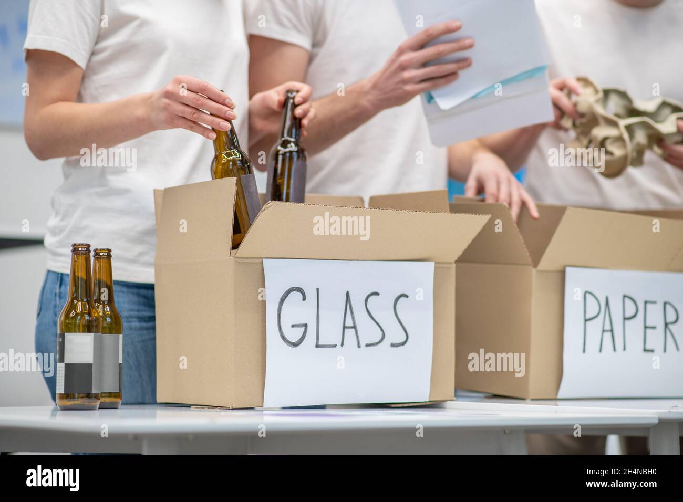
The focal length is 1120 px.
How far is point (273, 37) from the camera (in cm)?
211.5
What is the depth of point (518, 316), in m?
1.832
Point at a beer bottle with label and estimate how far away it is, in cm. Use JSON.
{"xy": [79, 340], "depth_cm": 154.1}
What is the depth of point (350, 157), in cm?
224.0
